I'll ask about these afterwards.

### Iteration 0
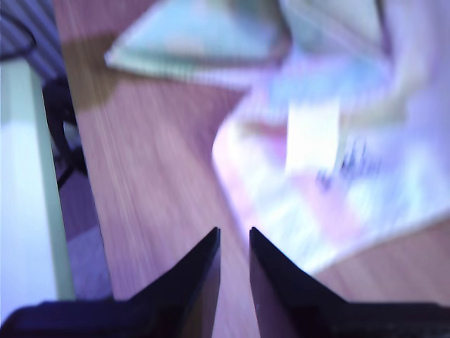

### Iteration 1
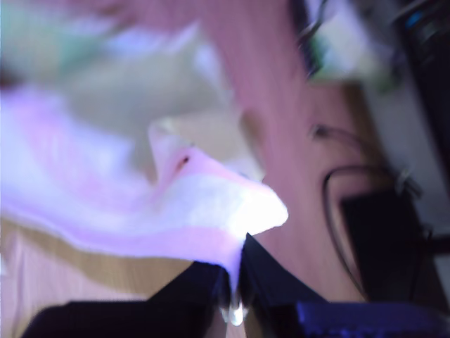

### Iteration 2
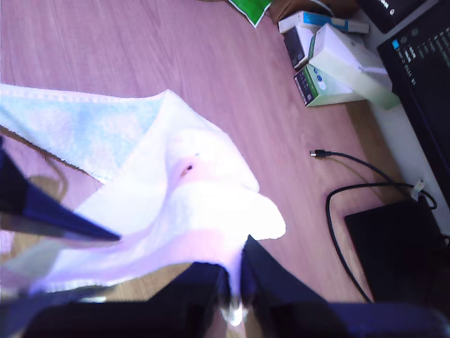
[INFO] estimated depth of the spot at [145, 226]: 0.276 metres
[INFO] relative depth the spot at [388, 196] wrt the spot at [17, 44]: 0.163 metres
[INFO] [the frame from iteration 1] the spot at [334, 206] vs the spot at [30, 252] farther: The spot at [334, 206]
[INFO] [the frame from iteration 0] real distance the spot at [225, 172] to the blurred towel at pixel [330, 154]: 0.071 metres
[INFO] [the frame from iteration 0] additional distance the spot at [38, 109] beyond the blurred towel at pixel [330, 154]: 0.110 metres
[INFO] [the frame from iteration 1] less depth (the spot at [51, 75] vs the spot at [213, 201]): The spot at [213, 201]
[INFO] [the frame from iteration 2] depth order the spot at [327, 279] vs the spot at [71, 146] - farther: The spot at [327, 279]
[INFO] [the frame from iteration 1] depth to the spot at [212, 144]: 0.292 metres
